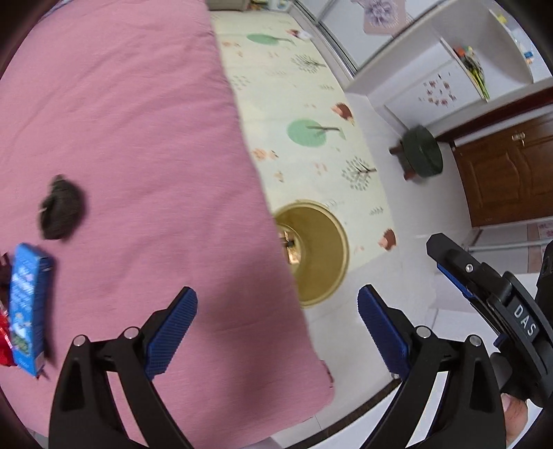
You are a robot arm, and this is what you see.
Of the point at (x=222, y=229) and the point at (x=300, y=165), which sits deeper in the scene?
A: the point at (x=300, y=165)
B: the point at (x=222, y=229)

A

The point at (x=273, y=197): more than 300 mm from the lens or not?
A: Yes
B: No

A

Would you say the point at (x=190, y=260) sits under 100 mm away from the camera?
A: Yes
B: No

B

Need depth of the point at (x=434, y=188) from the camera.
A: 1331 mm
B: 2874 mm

A

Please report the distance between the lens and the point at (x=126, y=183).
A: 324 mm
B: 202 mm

B

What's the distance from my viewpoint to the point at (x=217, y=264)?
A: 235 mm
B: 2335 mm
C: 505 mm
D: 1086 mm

A

